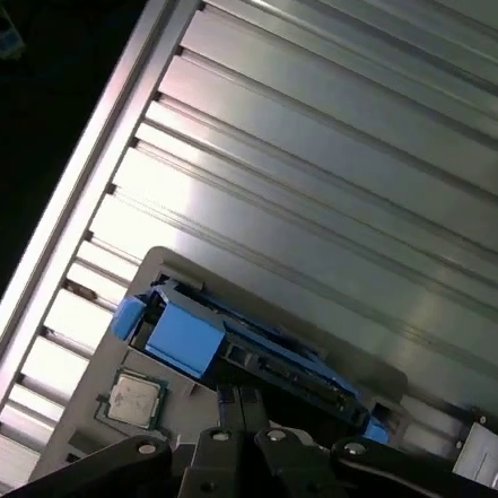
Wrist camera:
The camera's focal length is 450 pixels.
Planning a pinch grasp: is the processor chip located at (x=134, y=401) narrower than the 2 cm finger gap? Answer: No.
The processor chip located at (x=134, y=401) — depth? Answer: Estimated at 0.315 m.
